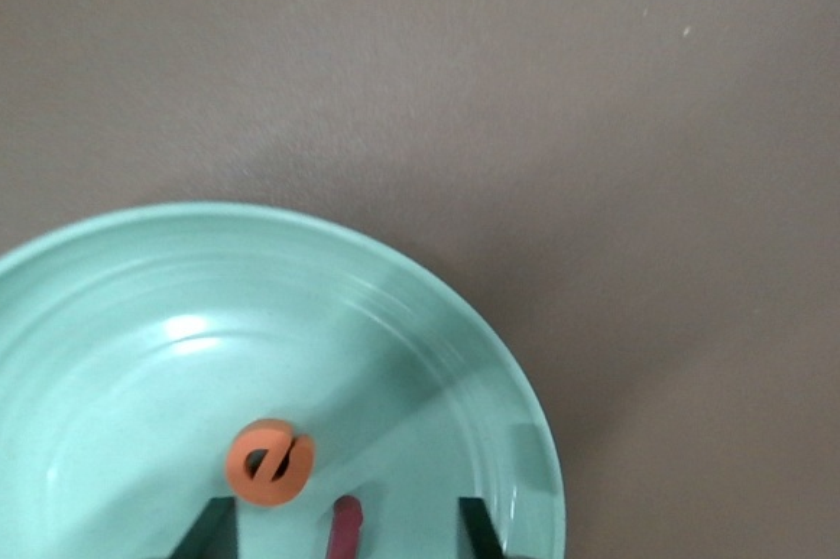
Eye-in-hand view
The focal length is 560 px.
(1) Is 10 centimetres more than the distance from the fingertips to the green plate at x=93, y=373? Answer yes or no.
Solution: yes
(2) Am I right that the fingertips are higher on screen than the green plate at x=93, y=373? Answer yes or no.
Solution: no
